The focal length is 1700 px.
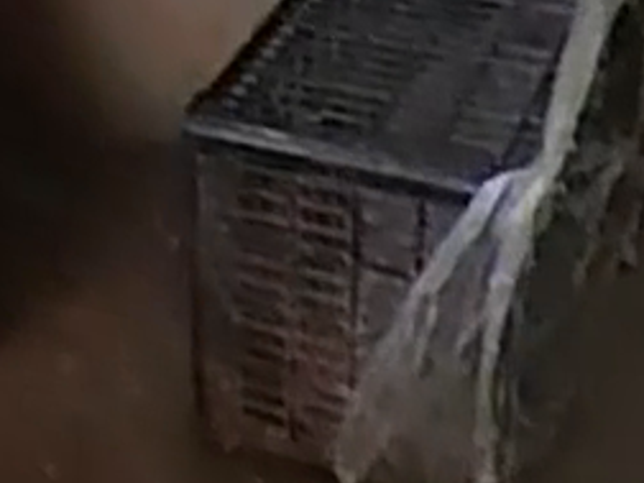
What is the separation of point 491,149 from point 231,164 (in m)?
0.179

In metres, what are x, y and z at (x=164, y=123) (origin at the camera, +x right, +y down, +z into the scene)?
(-0.152, -0.114, 1.659)

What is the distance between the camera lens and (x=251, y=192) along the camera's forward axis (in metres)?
1.168

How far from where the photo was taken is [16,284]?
1515mm

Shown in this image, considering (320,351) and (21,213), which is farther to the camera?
(21,213)

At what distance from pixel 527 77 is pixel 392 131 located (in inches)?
4.12

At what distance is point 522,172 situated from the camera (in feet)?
3.495

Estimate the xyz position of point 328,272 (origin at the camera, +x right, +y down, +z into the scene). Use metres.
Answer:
(0.005, 0.021, 1.170)

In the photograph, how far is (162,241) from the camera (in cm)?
151.1

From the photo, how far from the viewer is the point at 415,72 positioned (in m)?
1.245

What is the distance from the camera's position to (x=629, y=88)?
1.494 meters

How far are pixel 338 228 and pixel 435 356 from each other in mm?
111

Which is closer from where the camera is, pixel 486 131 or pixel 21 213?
pixel 486 131

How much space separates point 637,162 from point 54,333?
1.819 ft

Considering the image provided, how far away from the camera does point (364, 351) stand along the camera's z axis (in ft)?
3.917

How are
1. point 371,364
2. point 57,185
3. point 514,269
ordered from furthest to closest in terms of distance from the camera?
point 57,185 → point 371,364 → point 514,269

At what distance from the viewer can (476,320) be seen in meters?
1.124

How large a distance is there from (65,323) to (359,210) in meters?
0.452

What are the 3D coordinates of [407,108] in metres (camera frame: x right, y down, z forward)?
(0.061, -0.094, 1.201)

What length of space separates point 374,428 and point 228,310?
0.447 feet

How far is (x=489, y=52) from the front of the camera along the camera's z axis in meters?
1.257

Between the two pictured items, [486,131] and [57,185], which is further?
[57,185]

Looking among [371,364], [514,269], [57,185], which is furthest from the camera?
[57,185]
